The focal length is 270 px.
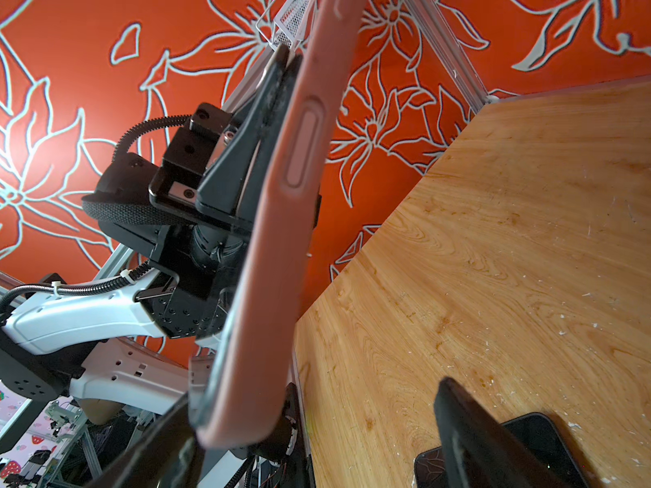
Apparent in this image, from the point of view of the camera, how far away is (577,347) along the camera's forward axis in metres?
0.272

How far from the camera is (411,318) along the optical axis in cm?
44.7

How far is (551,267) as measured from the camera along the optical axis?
13.04 inches

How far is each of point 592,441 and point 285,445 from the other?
0.403m

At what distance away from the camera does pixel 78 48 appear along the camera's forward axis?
1.637 ft

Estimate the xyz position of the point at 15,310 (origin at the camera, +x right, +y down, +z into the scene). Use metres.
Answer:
(-0.336, 0.067, 0.297)

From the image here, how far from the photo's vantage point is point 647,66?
390 mm

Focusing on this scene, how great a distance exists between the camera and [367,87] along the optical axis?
633 millimetres

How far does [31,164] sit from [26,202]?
78 mm

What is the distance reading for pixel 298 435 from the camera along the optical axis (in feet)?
1.574

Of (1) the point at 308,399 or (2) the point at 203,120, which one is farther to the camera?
(1) the point at 308,399

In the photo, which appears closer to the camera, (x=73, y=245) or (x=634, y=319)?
(x=634, y=319)

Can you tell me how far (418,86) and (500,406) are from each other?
63.6cm

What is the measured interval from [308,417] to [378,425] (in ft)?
0.520

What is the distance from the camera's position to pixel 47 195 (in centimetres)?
56.3

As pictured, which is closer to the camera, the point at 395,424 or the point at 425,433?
the point at 425,433

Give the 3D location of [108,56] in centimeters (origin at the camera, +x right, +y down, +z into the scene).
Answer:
(-41.5, -33.5, 51.2)
